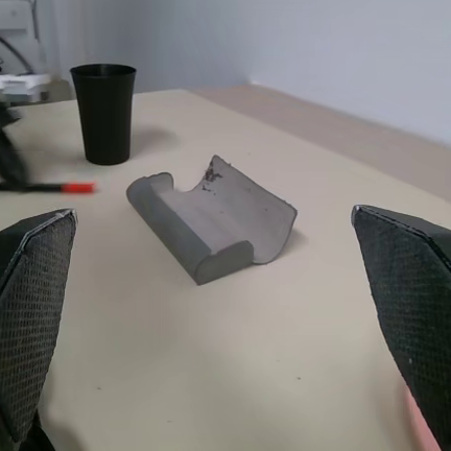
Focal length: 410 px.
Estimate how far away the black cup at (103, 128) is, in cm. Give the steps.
True span ≈ 12.9 cm
Edge pixels: (103, 64), (103, 164)
Span in the image = 164 - 64 = 100 px
Depth = focal length · true span / span in the image = 410 · 12.9 / 100 = 52.9 cm
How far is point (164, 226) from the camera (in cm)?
37.9
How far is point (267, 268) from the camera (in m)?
0.355
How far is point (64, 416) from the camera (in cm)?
23.4
